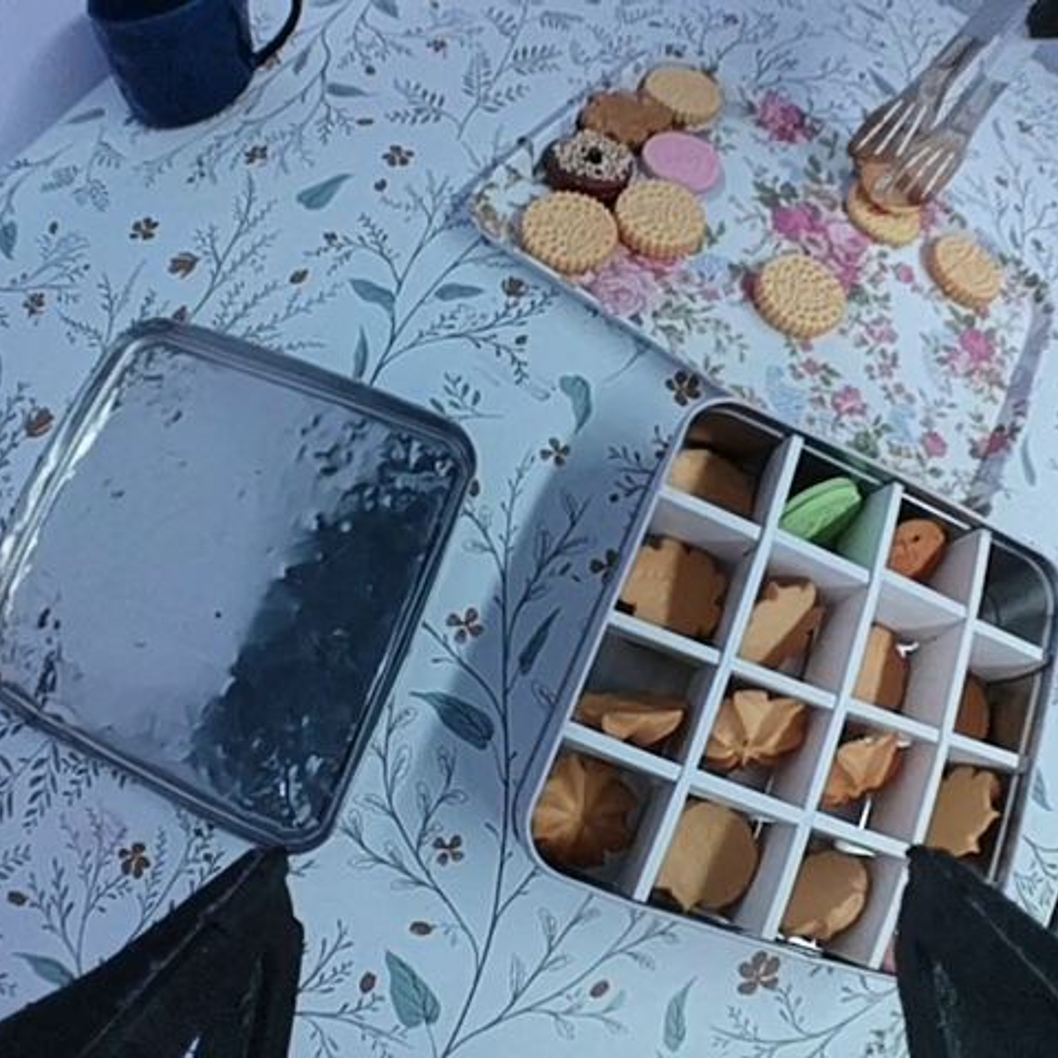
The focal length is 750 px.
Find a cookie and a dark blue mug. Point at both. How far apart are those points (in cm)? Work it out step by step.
Cookie: pixel (569, 230), depth ≈ 34.2 cm
Dark blue mug: pixel (184, 56), depth ≈ 30.6 cm
Gap in the image plane ≈ 23.2 cm
Depth gap = 34.2 - 30.6 = 3.6 cm
Straight-line distance = sqrt(gap in the image plane^2 + depth gap^2) = sqrt(23.2^2 + 3.6^2) = 23.5 cm
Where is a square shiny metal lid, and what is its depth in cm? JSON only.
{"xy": [217, 560], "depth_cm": 27.8}
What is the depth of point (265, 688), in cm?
26.6
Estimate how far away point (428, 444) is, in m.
0.309
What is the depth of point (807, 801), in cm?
23.5
